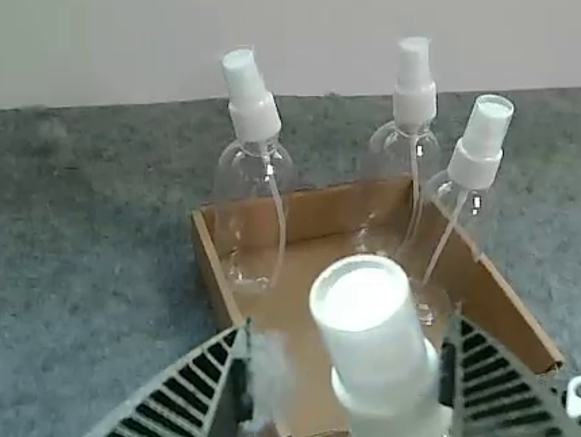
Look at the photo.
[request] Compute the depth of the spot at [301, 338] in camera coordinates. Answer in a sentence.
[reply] In this image, the depth of the spot at [301, 338] is roughly 33.9cm.
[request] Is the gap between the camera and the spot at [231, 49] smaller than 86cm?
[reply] yep
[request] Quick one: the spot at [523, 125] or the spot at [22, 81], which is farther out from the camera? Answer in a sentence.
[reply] Of the two, the spot at [22, 81] and the spot at [523, 125], the farther is the spot at [523, 125].
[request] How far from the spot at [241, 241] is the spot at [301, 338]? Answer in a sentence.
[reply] distance from the spot at [301, 338] to the spot at [241, 241] is roughly 6.9cm
